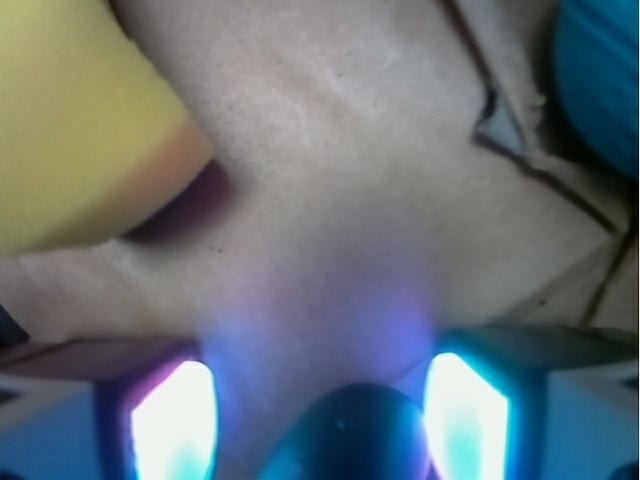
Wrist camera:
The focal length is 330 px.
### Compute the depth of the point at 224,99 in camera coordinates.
5.7 centimetres

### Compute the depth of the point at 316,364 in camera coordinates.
6.1 centimetres

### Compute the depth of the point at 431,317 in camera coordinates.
6.0 centimetres

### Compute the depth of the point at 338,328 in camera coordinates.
6.0 centimetres

